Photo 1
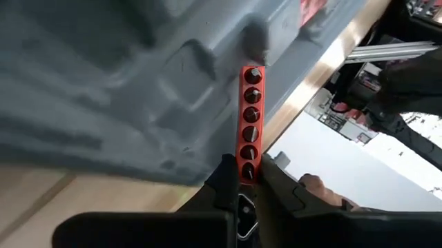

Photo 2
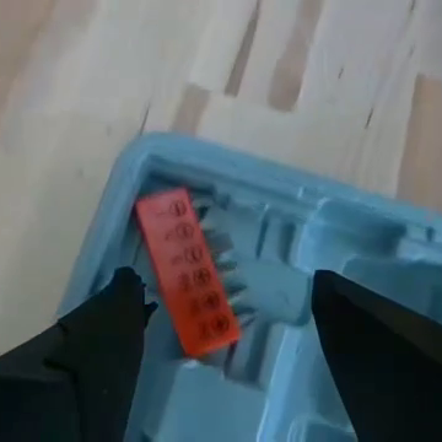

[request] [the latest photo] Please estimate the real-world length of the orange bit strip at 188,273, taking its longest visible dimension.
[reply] About 52 millimeters
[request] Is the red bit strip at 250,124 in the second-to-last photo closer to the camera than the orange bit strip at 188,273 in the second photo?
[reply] Yes
